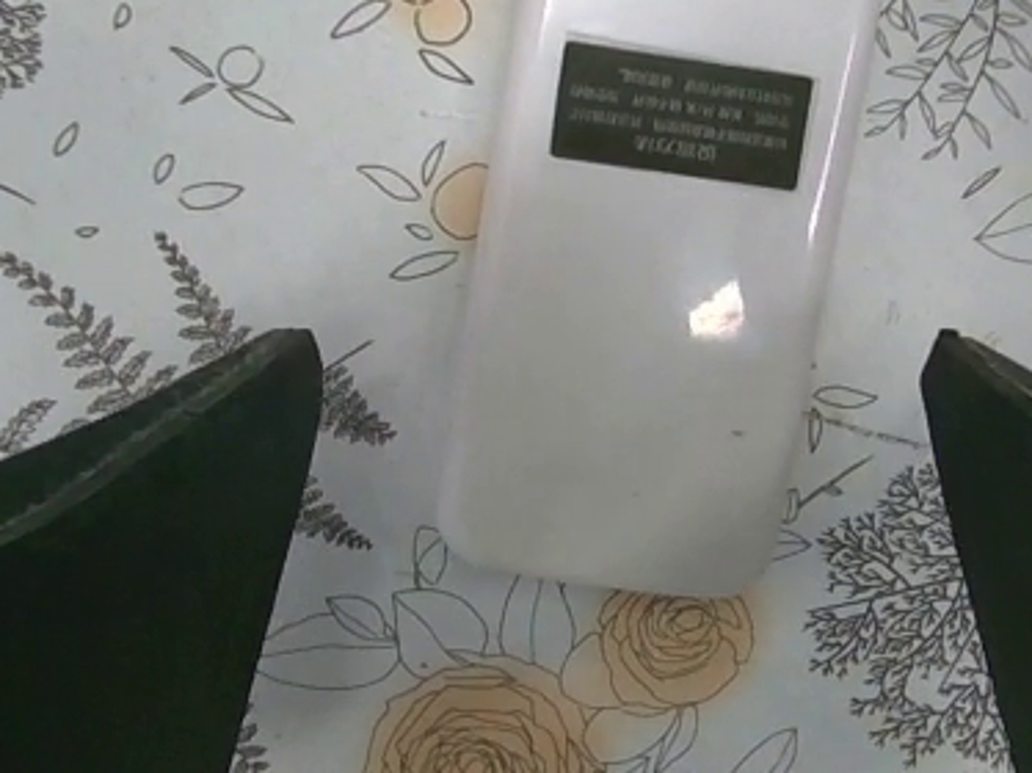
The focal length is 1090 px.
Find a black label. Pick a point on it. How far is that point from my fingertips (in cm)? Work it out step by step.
Where the fingertips would meet: pixel (622, 362), depth: about 14.9 cm
Black label: pixel (633, 109), depth: about 15.8 cm
Ahead = object depth - fingertip depth = 15.8 - 14.9 = 0.9 cm
Right of the fingertips: about 0.2 cm
Down from the fingertips: about -3.6 cm
Total distance = sqrt(ahead^2 + right^2 + down^2) = sqrt(0.9^2 + 0.2^2 + (-3.6)^2) = 3.7 cm
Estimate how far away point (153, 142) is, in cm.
17.0
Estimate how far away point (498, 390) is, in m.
0.161
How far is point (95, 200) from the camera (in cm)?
17.0
